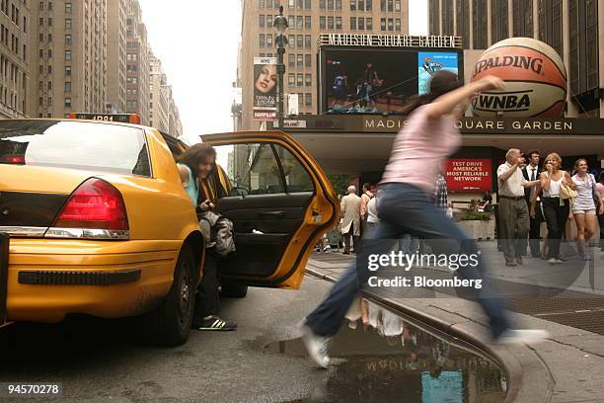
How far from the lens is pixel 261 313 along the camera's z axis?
5980 mm

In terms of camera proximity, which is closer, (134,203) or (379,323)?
(134,203)

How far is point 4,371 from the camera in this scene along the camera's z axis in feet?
11.1

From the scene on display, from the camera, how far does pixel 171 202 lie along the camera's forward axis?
3.97 m

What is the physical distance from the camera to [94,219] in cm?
327

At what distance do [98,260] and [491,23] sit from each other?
180 feet

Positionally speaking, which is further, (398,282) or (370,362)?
(398,282)

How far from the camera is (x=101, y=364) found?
3676mm

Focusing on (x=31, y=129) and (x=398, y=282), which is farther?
(x=398, y=282)

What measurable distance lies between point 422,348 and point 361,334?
67 cm

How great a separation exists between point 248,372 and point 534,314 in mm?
2946

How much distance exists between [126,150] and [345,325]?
2.57 m

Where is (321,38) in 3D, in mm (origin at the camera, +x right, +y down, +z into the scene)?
(1306, -11082, 38125)

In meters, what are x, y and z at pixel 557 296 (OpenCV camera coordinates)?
(2.84, 1.06, 6.26)

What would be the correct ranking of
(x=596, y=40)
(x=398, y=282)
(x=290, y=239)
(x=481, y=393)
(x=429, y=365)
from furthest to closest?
1. (x=596, y=40)
2. (x=398, y=282)
3. (x=290, y=239)
4. (x=429, y=365)
5. (x=481, y=393)

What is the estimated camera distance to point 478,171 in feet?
93.2

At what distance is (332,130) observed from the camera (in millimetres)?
24109

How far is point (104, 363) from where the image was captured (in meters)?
3.70

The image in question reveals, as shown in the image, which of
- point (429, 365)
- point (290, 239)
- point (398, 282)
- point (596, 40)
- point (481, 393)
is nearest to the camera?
point (481, 393)

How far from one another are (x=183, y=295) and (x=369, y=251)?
1661mm

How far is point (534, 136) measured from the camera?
81.7ft

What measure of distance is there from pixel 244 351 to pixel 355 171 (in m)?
37.1

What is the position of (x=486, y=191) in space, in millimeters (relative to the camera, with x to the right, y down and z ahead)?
(9187, -517, 28047)
